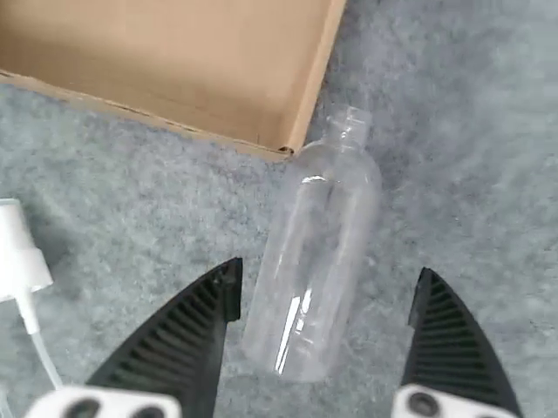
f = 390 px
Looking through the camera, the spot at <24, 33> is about 190 millimeters away.
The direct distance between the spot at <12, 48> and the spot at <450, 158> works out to 220 millimeters.
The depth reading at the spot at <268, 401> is 198 millimeters.
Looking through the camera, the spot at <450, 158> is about 194 millimeters away.
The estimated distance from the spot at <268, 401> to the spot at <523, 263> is 147 millimeters.
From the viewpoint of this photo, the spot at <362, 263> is 196 millimeters away.
